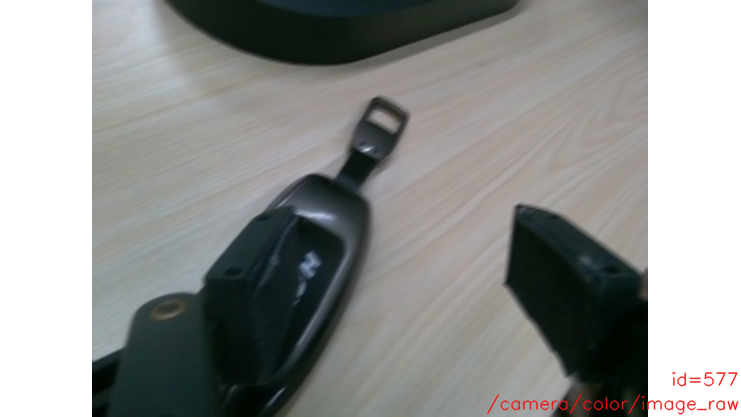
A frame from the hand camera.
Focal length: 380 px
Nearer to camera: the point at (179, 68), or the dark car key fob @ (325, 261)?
dark car key fob @ (325, 261)
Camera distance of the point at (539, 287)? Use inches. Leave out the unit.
3.3
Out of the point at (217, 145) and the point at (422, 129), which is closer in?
point at (217, 145)
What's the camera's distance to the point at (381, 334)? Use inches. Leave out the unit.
5.6
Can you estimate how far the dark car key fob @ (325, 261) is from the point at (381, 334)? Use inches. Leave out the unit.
1.4
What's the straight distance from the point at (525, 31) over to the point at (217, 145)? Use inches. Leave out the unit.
9.5
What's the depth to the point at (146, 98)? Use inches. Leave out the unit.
6.2
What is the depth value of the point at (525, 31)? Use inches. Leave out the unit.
11.1
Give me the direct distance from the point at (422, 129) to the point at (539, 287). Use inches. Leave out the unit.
5.1
